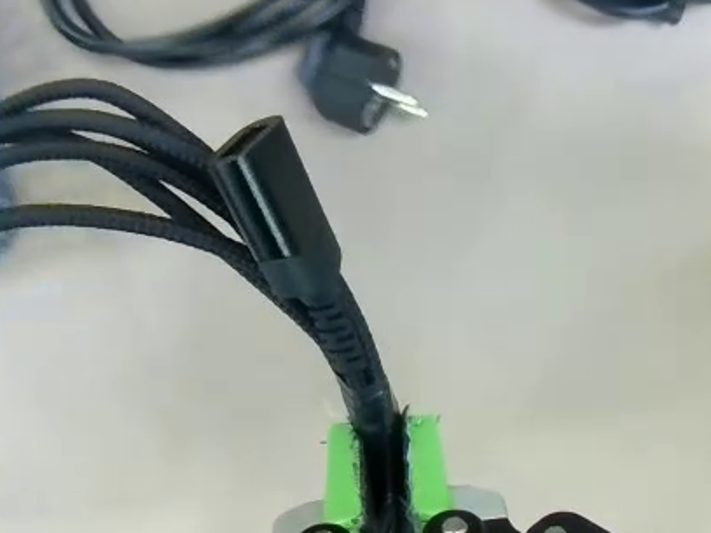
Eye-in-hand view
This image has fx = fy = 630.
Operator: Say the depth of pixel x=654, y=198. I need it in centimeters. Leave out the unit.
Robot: 27.3
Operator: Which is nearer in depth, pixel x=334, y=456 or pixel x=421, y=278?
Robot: pixel x=334, y=456
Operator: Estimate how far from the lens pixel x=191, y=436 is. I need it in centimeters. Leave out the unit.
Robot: 32.0
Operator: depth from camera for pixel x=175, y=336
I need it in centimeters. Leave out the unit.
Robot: 30.7
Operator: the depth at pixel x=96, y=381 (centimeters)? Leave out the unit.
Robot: 31.7
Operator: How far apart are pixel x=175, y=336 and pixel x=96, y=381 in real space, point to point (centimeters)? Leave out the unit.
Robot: 5.6
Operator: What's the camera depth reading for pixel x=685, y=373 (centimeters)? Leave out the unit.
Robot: 29.3
